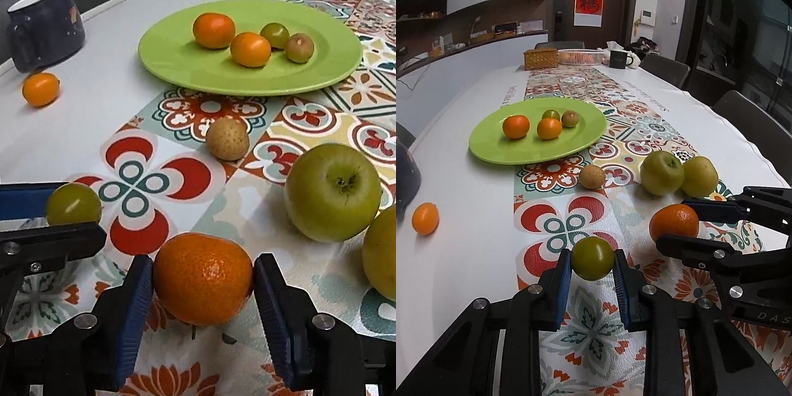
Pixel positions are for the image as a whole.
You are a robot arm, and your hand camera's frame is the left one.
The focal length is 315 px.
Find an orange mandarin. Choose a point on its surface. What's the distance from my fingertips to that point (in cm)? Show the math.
Where the fingertips would meet: pixel (206, 264), depth ≈ 12.9 cm
Orange mandarin: pixel (202, 277), depth ≈ 10.3 cm
Forward = object depth − fingertip depth = 10.3 − 12.9 = -2.6 cm
Right of the fingertips ≈ -0.1 cm
Down from the fingertips ≈ -0.3 cm
Total distance = √(forward² + right² + down²) = √((-2.6)² + (-0.1)² + (-0.3)²) = 2.6 cm
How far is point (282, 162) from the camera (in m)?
0.197
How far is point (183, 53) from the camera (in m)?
0.291
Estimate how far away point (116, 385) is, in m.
0.063
